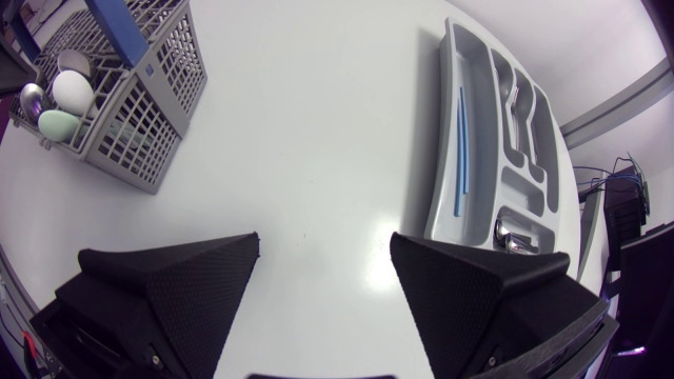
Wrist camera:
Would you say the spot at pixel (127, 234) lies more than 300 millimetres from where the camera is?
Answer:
No
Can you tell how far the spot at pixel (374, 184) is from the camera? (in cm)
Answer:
Around 24.5 centimetres
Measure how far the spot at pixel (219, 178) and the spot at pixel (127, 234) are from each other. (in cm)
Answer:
Around 12.1 centimetres
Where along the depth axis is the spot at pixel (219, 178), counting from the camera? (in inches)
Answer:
Around 8.4 inches
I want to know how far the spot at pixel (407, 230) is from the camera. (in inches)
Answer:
Around 9.4 inches
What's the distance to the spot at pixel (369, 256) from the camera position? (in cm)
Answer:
Around 22.3 centimetres
